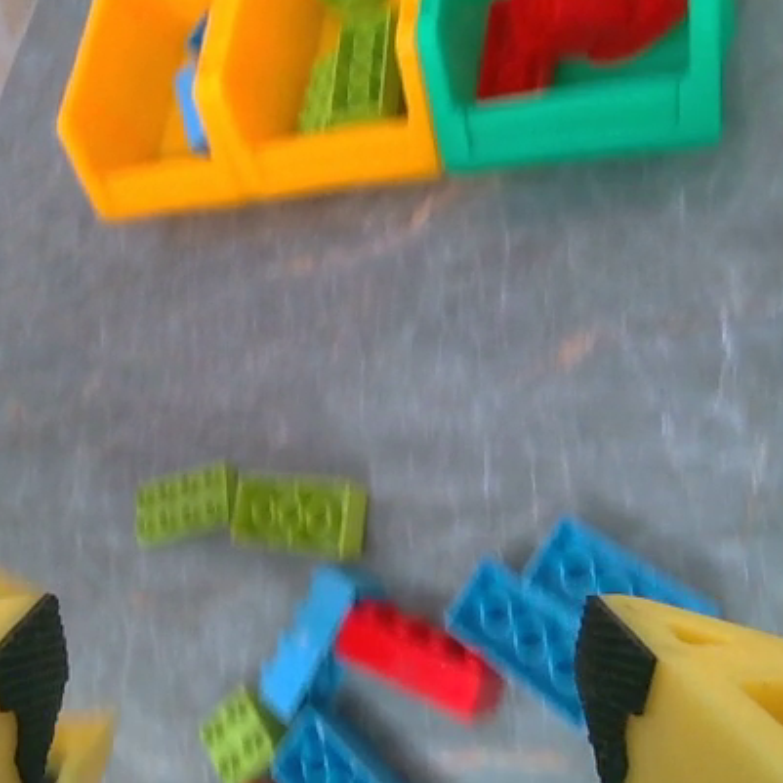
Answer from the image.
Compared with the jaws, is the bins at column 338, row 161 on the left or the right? Right
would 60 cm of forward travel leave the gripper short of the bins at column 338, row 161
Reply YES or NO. NO
